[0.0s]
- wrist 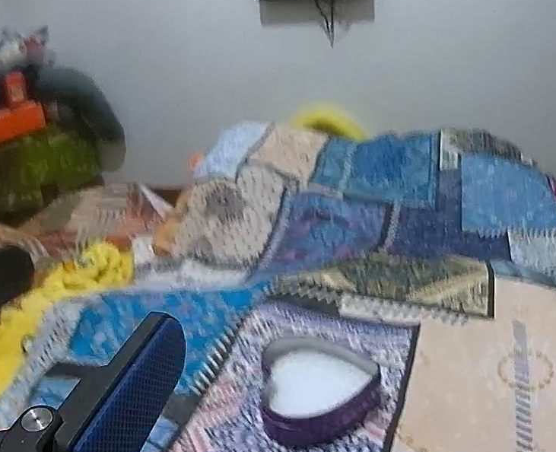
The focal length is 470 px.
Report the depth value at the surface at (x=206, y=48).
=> around 1.71 metres
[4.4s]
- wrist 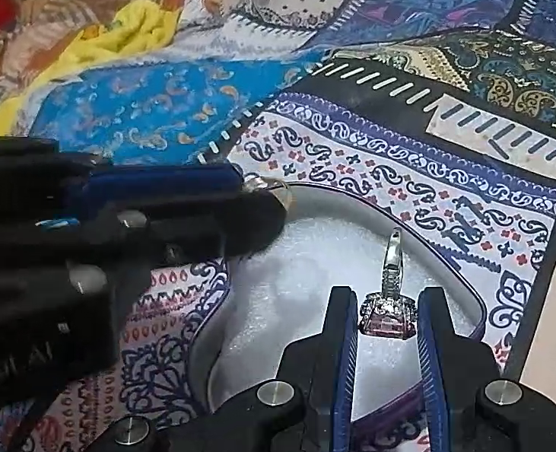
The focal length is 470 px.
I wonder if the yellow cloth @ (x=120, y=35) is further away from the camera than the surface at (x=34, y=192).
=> yes
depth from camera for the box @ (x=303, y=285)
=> around 0.17 metres
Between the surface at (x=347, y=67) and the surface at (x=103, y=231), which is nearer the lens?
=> the surface at (x=103, y=231)
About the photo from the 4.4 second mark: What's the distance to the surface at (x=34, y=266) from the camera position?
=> around 0.08 metres
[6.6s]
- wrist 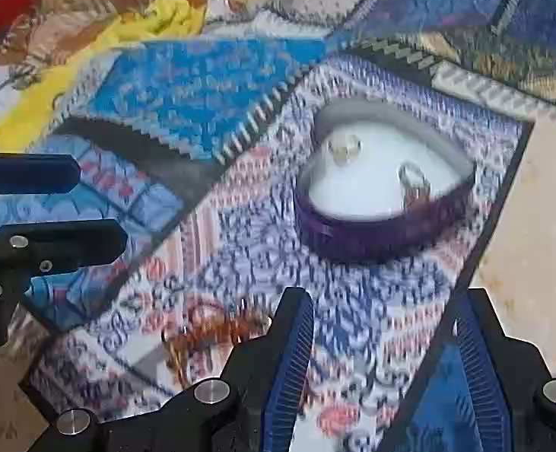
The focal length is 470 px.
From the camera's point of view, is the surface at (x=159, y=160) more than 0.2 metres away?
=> yes
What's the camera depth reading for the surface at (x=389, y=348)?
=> around 0.20 metres
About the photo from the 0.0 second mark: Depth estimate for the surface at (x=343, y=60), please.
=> around 1.58 metres
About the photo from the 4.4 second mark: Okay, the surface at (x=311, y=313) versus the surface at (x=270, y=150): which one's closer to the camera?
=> the surface at (x=311, y=313)
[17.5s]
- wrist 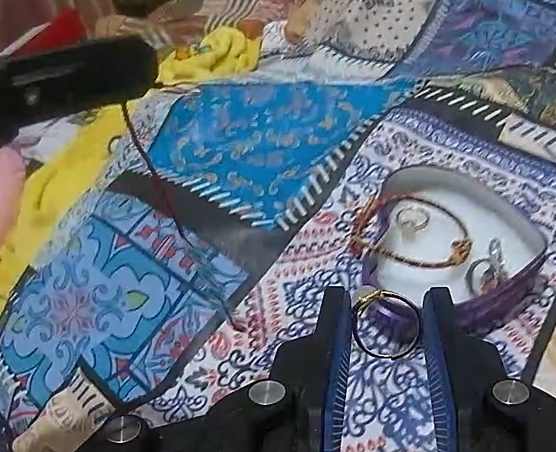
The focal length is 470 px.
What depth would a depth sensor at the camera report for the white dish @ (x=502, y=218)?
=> around 0.24 metres
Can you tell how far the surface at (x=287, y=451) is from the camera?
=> around 0.07 metres
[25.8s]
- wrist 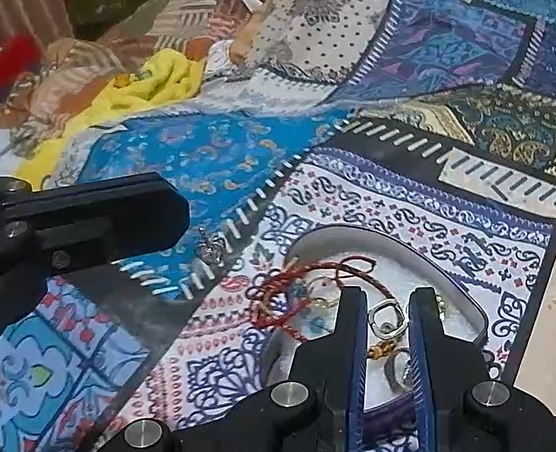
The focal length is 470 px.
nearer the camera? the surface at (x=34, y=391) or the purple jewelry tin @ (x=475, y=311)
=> the purple jewelry tin @ (x=475, y=311)
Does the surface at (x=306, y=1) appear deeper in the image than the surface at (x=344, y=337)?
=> yes
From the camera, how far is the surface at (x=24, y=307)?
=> around 0.09 metres
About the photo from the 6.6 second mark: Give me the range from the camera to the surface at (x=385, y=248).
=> around 0.24 metres
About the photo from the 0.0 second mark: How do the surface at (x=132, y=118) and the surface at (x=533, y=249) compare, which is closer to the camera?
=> the surface at (x=533, y=249)
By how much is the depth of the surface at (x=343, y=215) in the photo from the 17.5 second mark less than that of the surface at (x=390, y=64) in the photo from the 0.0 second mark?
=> 1.23 metres
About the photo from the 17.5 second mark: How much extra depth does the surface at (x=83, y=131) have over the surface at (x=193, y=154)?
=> around 0.24 metres
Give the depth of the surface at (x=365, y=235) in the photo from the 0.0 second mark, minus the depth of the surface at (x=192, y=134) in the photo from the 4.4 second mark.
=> 0.45 metres
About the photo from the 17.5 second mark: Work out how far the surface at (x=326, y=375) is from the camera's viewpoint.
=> around 0.09 metres
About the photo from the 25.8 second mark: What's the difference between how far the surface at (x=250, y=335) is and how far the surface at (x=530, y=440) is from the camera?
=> around 0.18 metres
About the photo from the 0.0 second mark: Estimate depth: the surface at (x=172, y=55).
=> around 1.76 metres
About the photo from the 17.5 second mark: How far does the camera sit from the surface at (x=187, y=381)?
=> around 0.25 metres
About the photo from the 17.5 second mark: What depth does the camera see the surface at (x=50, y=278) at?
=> around 0.32 metres
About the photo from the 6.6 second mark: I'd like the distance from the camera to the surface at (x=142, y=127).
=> around 0.33 metres
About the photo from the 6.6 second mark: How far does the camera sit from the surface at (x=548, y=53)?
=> around 0.35 metres
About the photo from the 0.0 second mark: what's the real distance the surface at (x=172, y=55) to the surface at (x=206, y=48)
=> around 0.16 metres
